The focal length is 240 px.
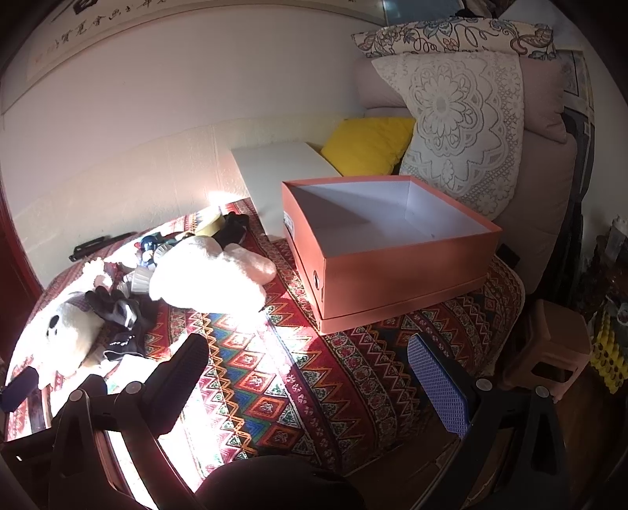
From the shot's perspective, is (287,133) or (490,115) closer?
(490,115)

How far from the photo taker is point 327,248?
1.627ft

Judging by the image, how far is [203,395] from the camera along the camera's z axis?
22.0 centimetres

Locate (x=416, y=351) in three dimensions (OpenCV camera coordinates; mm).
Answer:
(49, 38, 97)

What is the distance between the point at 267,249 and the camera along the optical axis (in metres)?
0.501

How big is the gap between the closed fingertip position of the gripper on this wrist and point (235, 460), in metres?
0.160

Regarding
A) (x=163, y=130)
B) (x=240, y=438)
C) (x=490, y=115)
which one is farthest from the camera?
(x=163, y=130)

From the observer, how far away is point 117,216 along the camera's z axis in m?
0.702

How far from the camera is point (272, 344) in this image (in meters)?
0.290

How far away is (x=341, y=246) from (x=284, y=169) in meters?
0.387

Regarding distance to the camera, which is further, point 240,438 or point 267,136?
point 267,136

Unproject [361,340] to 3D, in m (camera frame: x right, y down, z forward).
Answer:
(0.070, 0.098, 0.305)

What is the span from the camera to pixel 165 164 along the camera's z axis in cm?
71.4

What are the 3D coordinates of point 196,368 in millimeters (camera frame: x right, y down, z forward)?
(-46, 42, 85)

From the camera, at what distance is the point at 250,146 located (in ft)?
2.714

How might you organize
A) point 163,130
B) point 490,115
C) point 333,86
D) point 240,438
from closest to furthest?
point 240,438 → point 490,115 → point 163,130 → point 333,86

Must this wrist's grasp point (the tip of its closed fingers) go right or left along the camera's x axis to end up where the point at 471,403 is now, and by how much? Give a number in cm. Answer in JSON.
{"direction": "right", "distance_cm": 5.1}

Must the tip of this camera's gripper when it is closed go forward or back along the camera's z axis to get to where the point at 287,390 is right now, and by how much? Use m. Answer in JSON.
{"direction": "forward", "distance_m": 0.106}

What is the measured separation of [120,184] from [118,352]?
2.373 feet

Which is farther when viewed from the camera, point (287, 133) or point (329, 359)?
point (287, 133)

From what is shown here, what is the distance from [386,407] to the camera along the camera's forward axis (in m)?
0.225

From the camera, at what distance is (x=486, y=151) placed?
438mm

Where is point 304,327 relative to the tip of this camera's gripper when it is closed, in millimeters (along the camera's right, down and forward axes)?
(-6, 44, 185)

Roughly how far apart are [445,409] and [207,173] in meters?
0.947

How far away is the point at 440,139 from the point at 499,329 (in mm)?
535

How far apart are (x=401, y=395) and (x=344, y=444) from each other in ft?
0.287

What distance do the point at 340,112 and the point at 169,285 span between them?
0.970 meters
